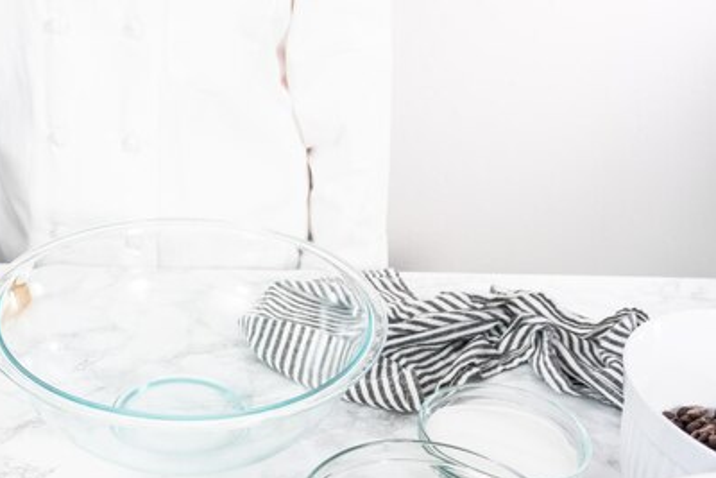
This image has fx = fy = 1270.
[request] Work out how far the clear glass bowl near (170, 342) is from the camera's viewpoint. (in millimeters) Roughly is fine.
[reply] 811 mm
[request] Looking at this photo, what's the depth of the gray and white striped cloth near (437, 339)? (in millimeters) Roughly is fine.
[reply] 799 mm
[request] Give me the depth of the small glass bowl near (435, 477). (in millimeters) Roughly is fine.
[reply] 711 mm
